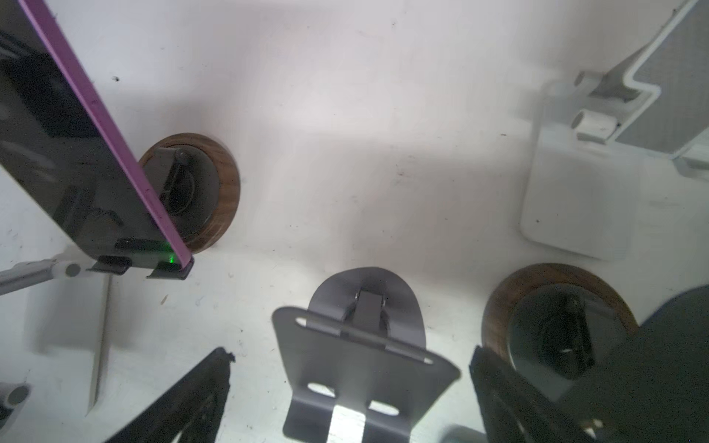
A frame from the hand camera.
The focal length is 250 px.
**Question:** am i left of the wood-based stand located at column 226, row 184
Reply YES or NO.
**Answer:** NO

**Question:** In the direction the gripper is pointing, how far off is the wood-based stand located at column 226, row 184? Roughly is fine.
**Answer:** 12 centimeters in the pointing direction.

